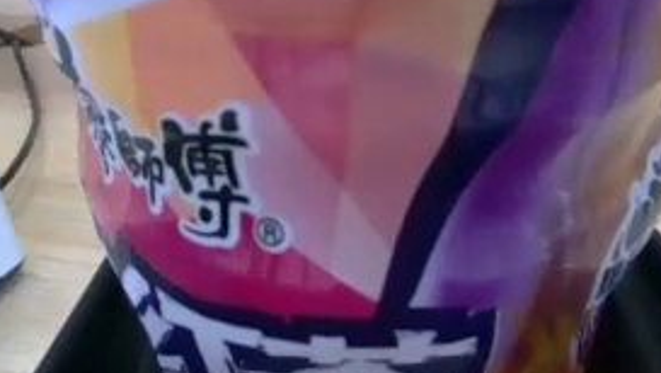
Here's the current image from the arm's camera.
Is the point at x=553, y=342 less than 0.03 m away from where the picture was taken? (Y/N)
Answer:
N.
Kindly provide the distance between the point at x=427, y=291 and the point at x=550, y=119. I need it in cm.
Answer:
1.8 cm.
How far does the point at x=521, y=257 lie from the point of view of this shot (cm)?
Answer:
7.0 cm.
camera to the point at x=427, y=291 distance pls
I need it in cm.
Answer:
6.9 cm.
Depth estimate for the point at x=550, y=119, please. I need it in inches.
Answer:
2.5 in.
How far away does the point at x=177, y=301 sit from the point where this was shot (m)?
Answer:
0.074 m.
